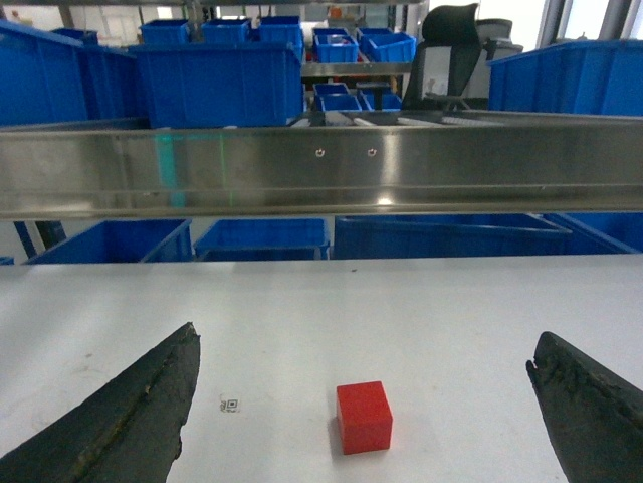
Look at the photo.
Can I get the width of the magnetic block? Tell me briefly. 37 mm or so.
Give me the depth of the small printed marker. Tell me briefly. Roughly 338 mm.
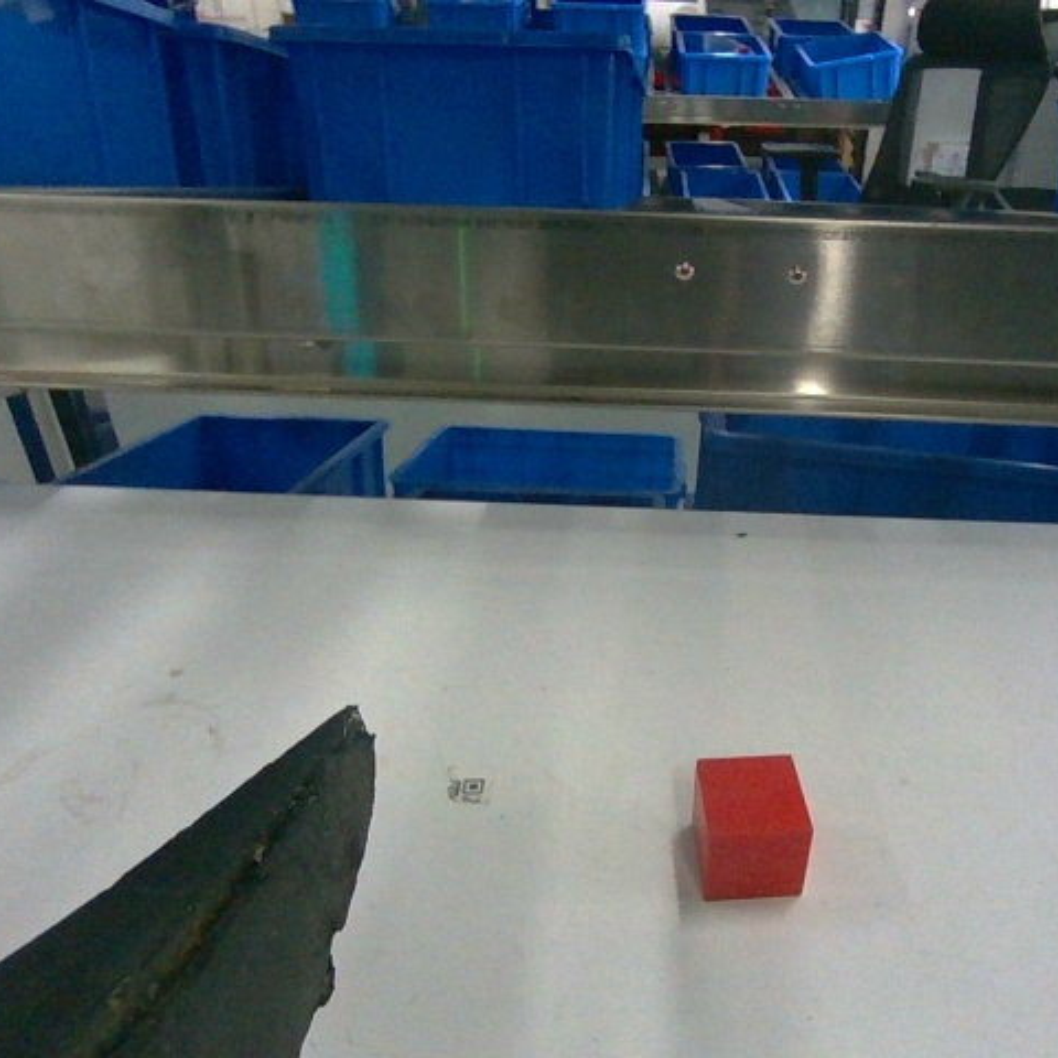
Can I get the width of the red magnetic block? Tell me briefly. 39 mm or so.
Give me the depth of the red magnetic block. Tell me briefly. Roughly 295 mm.
